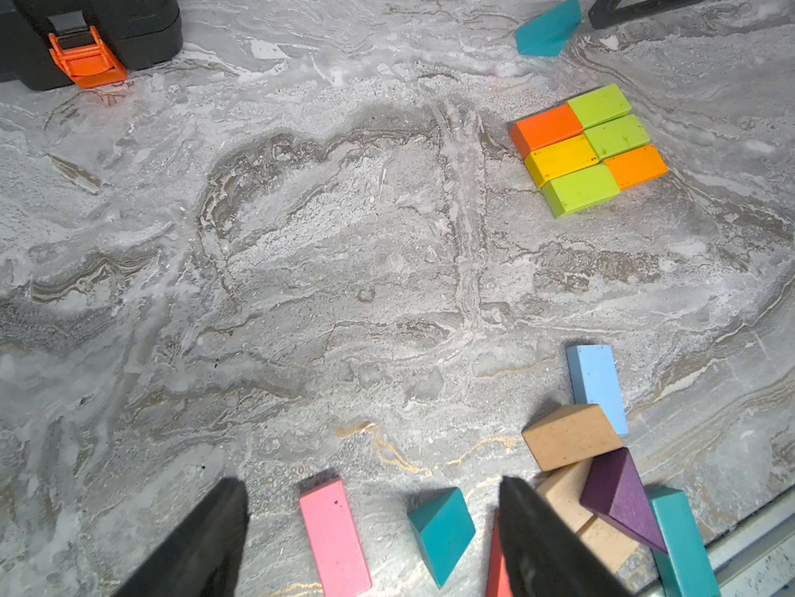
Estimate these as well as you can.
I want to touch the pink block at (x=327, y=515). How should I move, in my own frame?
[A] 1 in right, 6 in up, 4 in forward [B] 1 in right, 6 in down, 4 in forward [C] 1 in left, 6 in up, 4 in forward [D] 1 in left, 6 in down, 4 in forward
D
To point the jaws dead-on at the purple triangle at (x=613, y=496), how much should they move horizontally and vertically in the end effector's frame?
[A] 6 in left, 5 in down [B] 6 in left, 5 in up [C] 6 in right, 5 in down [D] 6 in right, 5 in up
C
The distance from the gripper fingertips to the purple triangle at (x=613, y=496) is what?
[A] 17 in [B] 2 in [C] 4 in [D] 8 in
D
